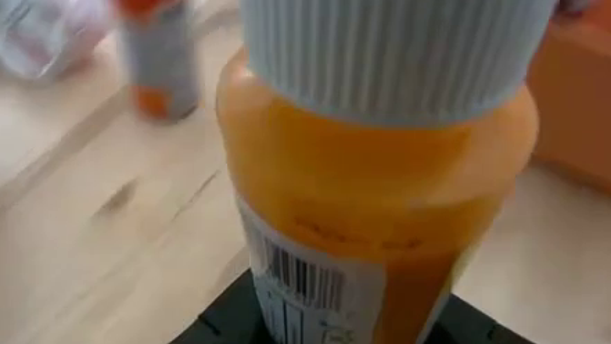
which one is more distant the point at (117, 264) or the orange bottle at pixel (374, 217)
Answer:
point at (117, 264)
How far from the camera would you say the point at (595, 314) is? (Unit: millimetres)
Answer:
197
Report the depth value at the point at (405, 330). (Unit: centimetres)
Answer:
6.1
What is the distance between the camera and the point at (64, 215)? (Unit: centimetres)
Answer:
19.6
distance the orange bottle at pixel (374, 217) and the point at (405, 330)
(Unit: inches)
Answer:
1.1
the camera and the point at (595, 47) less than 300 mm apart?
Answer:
yep
